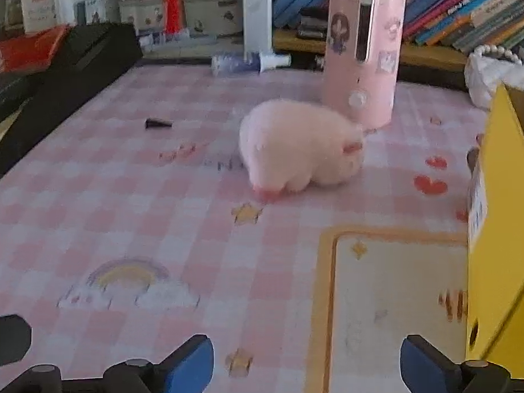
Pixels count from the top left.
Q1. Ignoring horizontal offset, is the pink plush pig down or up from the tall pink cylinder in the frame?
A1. Down.

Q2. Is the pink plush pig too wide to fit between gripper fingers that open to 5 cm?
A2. Yes.

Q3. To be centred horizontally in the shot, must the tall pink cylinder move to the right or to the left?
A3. Left.

